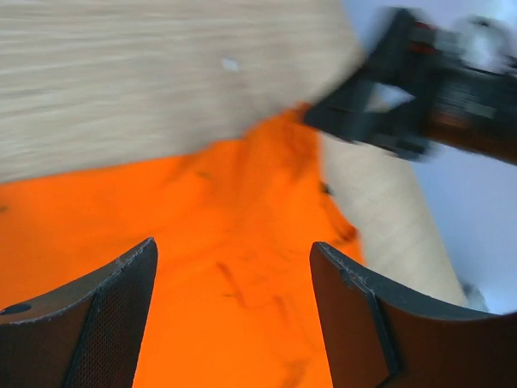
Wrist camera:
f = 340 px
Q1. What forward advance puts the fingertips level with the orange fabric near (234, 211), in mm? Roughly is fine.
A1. 155

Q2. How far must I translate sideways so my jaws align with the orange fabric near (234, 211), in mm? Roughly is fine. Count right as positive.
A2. -5

